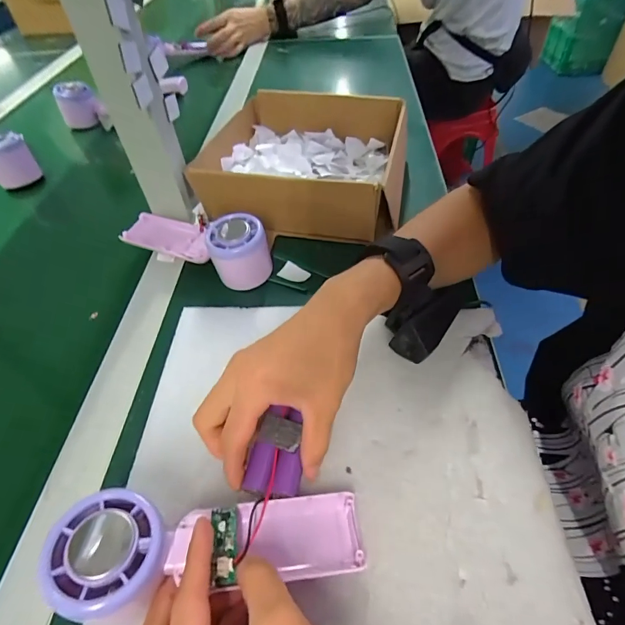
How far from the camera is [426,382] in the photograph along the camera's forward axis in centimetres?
31.2

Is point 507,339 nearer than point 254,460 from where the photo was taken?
No

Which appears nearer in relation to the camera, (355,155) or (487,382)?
(487,382)

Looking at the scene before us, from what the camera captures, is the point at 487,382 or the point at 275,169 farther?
the point at 275,169

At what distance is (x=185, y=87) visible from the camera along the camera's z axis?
726 millimetres

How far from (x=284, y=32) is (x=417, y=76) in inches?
16.98

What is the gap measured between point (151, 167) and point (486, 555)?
0.427 meters

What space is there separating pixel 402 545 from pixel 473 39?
1.226m

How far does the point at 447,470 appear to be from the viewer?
0.872 ft

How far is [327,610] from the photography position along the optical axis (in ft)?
0.722

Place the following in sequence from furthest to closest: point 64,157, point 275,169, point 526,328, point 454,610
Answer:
1. point 64,157
2. point 275,169
3. point 526,328
4. point 454,610

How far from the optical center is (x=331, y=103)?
0.522 m

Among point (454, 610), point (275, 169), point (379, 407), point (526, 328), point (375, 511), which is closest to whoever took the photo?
point (454, 610)

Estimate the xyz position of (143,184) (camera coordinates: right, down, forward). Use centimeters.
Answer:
(-17.7, -13.4, 41.2)

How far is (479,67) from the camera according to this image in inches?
43.05

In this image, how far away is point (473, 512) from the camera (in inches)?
9.77

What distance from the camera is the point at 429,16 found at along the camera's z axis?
1.171 metres

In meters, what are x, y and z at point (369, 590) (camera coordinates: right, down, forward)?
(0.033, 0.159, 0.226)

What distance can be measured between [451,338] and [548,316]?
103 millimetres

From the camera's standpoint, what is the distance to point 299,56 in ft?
2.848

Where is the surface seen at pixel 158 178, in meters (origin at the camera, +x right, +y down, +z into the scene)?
(-0.160, -0.139, 0.410)

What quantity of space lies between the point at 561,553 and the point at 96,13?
18.74 inches

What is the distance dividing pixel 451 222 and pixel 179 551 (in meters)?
0.300
